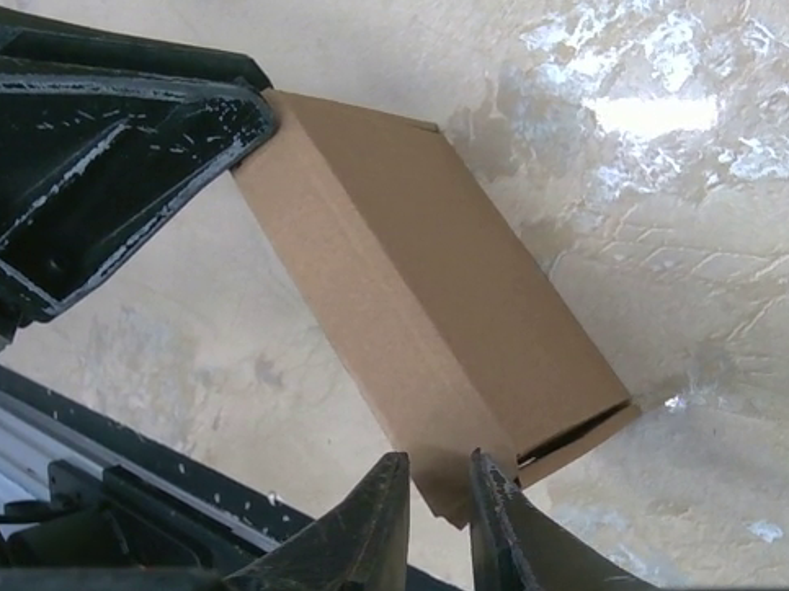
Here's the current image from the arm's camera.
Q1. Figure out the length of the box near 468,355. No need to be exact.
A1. approx. 0.13 meters

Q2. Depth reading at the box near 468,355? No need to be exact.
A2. approx. 0.17 meters

